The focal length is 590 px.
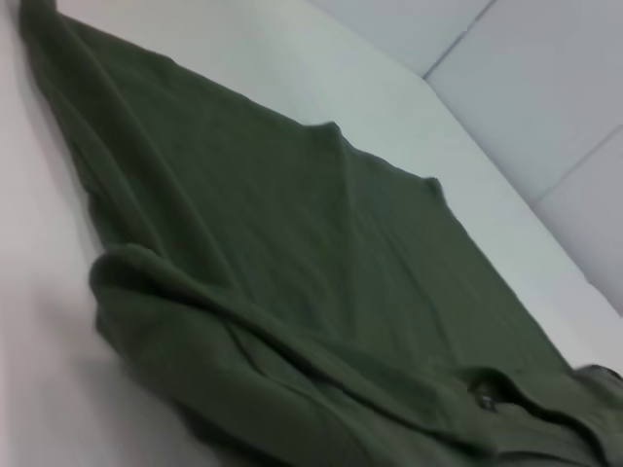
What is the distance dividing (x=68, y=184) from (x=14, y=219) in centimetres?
4.6

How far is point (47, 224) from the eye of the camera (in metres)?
0.28

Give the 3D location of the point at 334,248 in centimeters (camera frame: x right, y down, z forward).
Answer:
(2.2, 0.8, 43.8)

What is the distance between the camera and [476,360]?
0.46m

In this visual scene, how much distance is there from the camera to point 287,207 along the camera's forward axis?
0.44 m

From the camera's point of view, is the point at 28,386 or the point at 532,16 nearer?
the point at 28,386

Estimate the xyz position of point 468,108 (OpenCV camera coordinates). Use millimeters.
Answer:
(336, -266, 1224)

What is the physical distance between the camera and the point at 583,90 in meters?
1.07

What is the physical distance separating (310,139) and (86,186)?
285mm

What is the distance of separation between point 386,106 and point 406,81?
0.952 ft

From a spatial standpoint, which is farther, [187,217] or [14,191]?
[187,217]

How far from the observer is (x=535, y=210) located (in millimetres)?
1088

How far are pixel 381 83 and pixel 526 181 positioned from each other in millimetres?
347

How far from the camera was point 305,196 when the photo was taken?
474mm

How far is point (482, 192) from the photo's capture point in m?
0.91

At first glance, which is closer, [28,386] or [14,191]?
[28,386]

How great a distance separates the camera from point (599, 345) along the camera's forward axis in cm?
72.1

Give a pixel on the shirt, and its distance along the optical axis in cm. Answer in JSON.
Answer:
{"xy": [293, 252], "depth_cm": 39.7}
